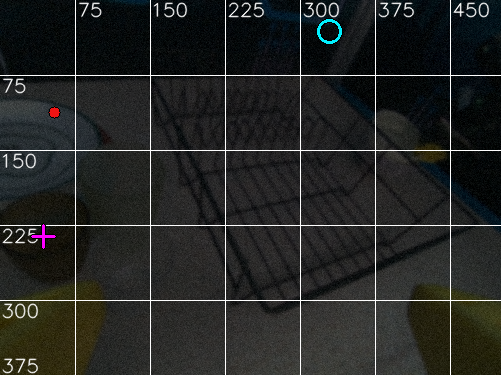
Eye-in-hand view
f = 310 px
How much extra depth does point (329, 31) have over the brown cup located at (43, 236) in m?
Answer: 0.47 meters.
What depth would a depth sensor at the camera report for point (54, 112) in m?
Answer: 0.44 meters.
